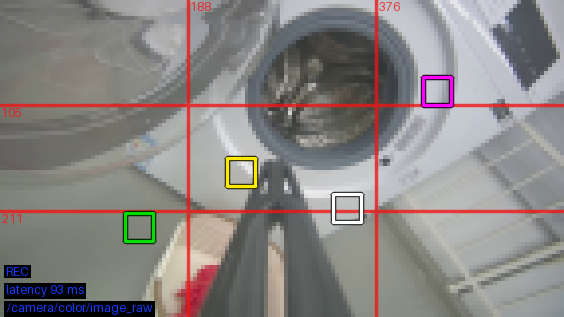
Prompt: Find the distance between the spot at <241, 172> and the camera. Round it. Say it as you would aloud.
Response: Fifty-five centimetres.

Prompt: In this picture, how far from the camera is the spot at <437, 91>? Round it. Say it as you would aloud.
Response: Forty-two centimetres.

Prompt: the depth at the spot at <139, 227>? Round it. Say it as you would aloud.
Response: Fifty-two centimetres.

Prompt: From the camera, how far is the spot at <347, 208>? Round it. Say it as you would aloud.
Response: Fifty-nine centimetres.

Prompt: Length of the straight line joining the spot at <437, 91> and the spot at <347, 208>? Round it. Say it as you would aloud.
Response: Thirty-five centimetres.

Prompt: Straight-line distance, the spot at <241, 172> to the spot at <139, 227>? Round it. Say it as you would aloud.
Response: Twenty-eight centimetres.

